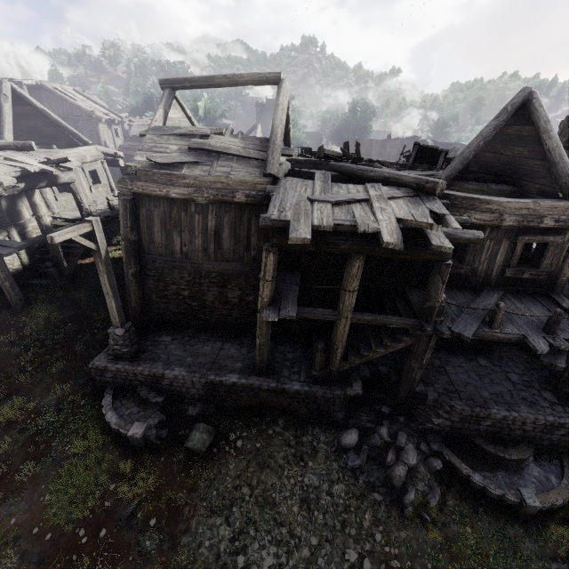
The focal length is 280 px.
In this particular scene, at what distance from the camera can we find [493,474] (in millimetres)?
8039

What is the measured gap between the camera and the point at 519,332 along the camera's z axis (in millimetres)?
7879

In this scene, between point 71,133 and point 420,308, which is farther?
point 71,133

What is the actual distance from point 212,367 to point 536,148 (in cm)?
1373

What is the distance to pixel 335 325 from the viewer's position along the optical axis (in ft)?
27.3

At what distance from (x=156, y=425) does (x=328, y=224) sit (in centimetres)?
784

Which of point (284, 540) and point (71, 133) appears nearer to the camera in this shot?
point (284, 540)

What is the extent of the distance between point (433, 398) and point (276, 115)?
35.0 feet

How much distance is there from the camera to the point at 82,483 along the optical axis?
24.6 feet

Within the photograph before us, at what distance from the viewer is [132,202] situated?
9305mm

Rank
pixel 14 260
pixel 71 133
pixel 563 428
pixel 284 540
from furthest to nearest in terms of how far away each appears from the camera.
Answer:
1. pixel 71 133
2. pixel 14 260
3. pixel 563 428
4. pixel 284 540

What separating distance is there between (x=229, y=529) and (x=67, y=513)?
13.8 ft

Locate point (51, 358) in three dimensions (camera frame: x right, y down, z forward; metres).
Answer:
(-8.96, 2.85, 10.92)

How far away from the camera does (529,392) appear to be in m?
9.11

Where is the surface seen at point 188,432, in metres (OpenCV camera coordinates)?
(-3.04, 4.66, 8.96)

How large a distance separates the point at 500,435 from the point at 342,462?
4.82 metres

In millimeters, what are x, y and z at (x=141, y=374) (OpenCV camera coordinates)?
(-4694, 2969, 9359)

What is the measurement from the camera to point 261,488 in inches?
311

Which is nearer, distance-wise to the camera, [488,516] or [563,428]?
[488,516]

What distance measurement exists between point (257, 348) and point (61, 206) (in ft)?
47.5

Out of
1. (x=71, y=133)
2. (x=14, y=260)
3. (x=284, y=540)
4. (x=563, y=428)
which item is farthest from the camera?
(x=71, y=133)

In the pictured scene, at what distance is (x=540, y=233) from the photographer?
29.2ft

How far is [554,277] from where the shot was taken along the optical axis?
946 centimetres
